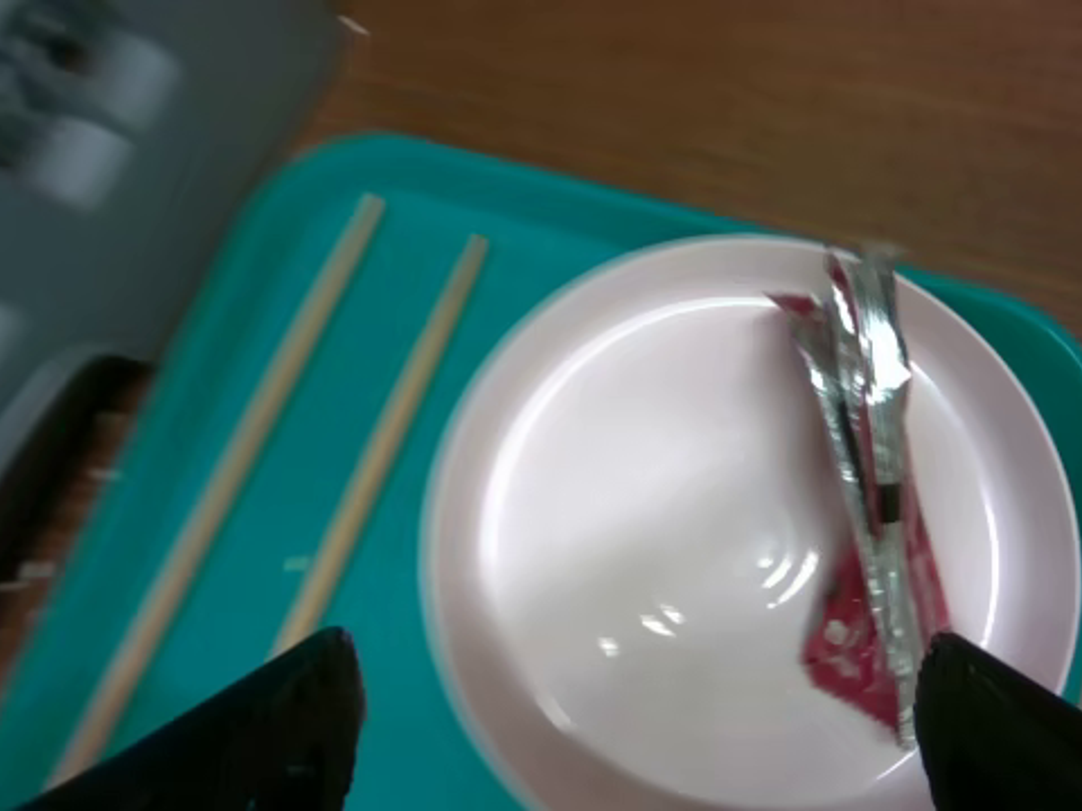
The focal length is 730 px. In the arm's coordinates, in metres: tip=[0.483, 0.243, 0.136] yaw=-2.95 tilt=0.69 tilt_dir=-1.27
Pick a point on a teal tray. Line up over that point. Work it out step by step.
Teal tray: pixel (560, 224)
Where the gripper would land: (677, 628)
Error right in the image ≈ -0.040 m
Error up in the image ≈ 0.139 m
Image right, in the arm's axes = (cos(yaw), sin(yaw)) = (cos(-2.95), sin(-2.95)) = (-0.982, -0.190)
Image up, in the arm's axes = (-sin(yaw), cos(yaw)) = (0.190, -0.982)
Move = error right · image right + error up · image up = -0.040 · (-0.982, -0.190) + 0.139 · (0.190, -0.982) = (0.066, -0.129) m
New position = tip + move = (0.483, 0.243) + (0.066, -0.129) = (0.549, 0.114) m
Distance to move = √(0.066² + (-0.129)²) = 0.145 m
Lined up before moving (within 0.02 m)? 0.145 ≥ 0.02, so no
